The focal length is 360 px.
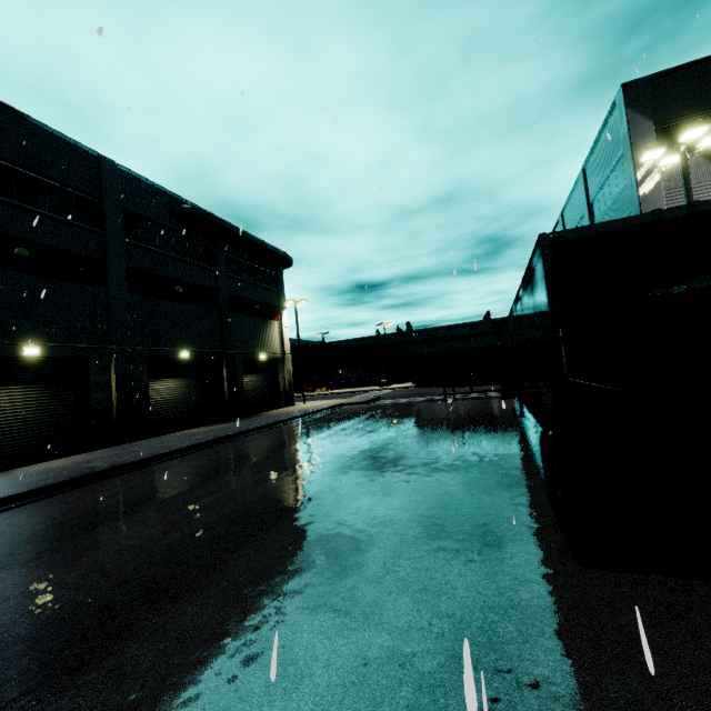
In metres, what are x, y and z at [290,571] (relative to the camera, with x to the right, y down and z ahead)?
(-0.87, 2.90, 4.77)

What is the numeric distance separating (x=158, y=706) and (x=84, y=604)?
7.85ft

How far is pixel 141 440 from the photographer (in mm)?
18594

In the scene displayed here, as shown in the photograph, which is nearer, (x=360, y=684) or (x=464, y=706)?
(x=464, y=706)

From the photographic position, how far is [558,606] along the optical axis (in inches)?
142

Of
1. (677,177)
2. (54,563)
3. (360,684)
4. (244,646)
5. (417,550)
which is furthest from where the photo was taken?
(677,177)

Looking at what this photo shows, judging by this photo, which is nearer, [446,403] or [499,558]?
[499,558]

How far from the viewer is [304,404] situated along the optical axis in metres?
33.0

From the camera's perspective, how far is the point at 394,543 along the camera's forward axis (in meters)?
5.25

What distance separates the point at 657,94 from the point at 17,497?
29353mm

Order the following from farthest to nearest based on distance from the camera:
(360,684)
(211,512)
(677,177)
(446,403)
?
(446,403)
(677,177)
(211,512)
(360,684)

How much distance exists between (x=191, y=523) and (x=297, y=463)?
4317 mm

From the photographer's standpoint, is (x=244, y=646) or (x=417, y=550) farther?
(x=417, y=550)

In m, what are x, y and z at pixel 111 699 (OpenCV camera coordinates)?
(-2.08, 2.93, 3.03)

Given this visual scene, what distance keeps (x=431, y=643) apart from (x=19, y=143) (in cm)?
2260

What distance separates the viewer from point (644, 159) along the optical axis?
14234mm

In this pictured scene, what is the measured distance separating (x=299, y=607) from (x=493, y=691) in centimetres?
213

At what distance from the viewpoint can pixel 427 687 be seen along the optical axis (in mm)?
2840

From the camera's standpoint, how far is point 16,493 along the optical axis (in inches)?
376

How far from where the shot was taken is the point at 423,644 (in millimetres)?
3275

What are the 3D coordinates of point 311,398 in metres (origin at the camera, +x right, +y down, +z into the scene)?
(-6.02, 5.87, 48.78)

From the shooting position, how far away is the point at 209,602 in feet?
14.0

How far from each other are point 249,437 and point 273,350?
14.6 metres
